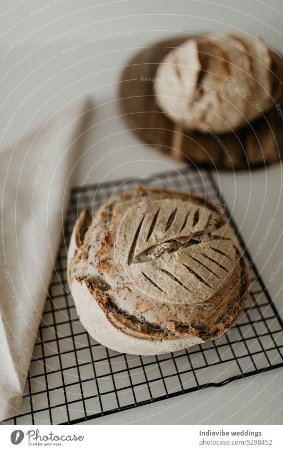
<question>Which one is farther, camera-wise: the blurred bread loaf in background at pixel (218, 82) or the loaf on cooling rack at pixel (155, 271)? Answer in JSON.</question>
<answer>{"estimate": "blurred bread loaf in background"}</answer>
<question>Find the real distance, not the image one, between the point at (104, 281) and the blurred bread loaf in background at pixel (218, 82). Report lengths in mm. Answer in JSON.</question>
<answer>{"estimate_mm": 378}</answer>
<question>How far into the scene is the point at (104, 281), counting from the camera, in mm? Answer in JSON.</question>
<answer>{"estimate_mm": 701}</answer>
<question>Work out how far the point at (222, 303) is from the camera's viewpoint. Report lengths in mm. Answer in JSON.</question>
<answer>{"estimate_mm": 700}</answer>
